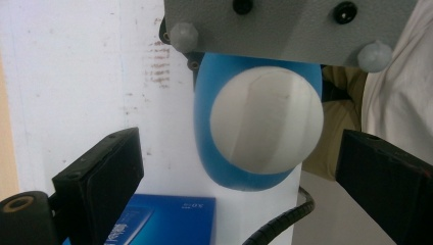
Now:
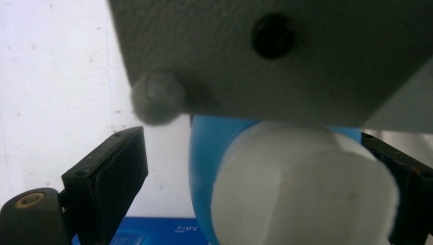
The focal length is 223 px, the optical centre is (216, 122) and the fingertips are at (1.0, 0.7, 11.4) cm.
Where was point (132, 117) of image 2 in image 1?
[143, 100]
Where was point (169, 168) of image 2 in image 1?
[176, 149]
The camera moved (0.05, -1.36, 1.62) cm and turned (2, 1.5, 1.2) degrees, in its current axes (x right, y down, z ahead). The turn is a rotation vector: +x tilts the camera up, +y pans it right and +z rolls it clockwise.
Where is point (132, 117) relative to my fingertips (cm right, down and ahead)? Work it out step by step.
In image 1: (143, 100)
Lens distortion: small
Without the rotation = (143, 100) rotated by (-2, -1.5, -1.2) degrees = (136, 109)
Shift in y = 109 - 117 = -8 px, too small to triangulate
Estimated depth ≈ 34.3 cm
Right of the camera ≈ -13.1 cm
Down from the camera ≈ -0.8 cm
From the fingertips = (right, down, depth) - fingertips = (-13.1, -0.8, 34.3) - (1.0, 0.7, 11.4) = (-14.1, -1.5, 22.9) cm
Between the fingers? no
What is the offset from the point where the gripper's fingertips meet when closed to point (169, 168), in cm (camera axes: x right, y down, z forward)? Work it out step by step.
In image 1: (176, 149)
Lens distortion: small
Without the rotation = (176, 149) rotated by (-2, -1.5, -1.2) degrees = (170, 158)
Shift in y = 158 - 168 = -10 px
Pixels from centre = 158 - 122 = 36 px
Depth = (focal length * move down - pixels from centre * move ahead) / shift = (223 * (-1.36) - 36 * 1.62) / (-10) = (-303.28 - 58.32) / (-10) = -361.6 / (-10) = 36.2 cm
Right of the camera ≈ -7.8 cm
Down from the camera ≈ 7.5 cm
From the fingertips = (right, down, depth) - fingertips = (-7.8, 7.5, 36.2) - (1.0, 0.7, 11.4) = (-8.8, 6.8, 24.8) cm
Between the fingers? no
